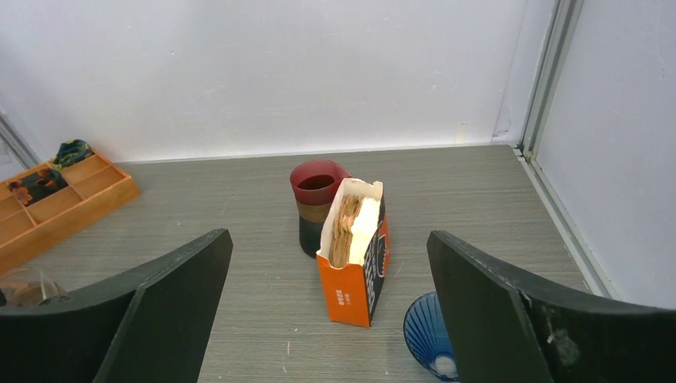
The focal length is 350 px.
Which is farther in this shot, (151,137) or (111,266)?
(151,137)

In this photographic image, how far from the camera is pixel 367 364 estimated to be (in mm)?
399

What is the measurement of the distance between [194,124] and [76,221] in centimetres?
30.1

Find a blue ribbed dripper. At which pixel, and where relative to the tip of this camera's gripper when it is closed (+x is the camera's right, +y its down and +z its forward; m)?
(428, 337), offset (0.108, 0.138, 0.230)

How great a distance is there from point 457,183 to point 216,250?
22.24 inches

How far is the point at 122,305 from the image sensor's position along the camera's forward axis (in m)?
0.07

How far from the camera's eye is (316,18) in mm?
616

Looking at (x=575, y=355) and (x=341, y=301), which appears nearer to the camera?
(x=575, y=355)

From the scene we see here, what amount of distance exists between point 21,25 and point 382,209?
80.0 cm

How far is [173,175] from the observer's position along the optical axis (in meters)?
0.76

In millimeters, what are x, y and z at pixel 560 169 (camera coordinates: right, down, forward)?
(406, -47, 613)

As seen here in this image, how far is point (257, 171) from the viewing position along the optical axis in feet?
2.42

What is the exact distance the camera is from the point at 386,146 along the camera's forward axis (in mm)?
767

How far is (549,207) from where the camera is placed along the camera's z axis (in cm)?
56.5

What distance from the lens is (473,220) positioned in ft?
1.80

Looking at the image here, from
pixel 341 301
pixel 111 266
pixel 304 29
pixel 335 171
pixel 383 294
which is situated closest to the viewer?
pixel 341 301

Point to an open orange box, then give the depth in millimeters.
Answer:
(351,276), 361 millimeters

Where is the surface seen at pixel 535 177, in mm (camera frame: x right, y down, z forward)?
(370, -34, 629)

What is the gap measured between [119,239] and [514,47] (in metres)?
0.79
